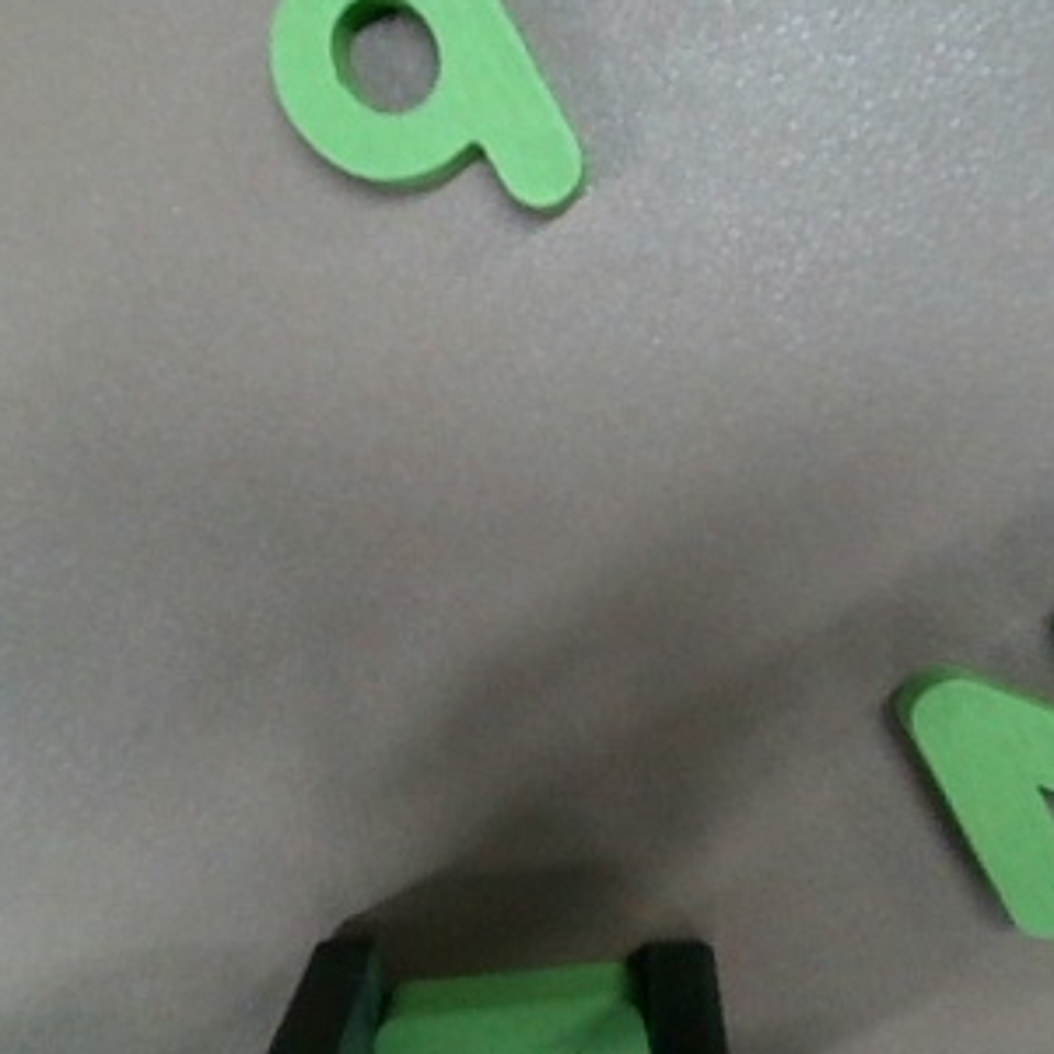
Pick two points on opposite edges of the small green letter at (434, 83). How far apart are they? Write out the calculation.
Physical span ≈ 2.4 cm
Opposite edges: (315, 150), (520, 36)
Span in pixels = sqrt((520 - 315)^2 + (150 - 36)^2) = 235 px
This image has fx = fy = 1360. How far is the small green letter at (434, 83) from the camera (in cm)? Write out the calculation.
Distance from the camera = focal length * physical span / span in pixels = 1360 * 2.4 / 235 = 13.9 cm
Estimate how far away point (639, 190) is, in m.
0.143
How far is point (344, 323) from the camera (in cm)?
14.5
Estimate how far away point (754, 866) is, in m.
0.154
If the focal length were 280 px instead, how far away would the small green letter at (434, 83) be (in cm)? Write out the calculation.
Distance from the camera = focal length * physical span / span in pixels = 280 * 2.4 / 235 = 2.9 cm
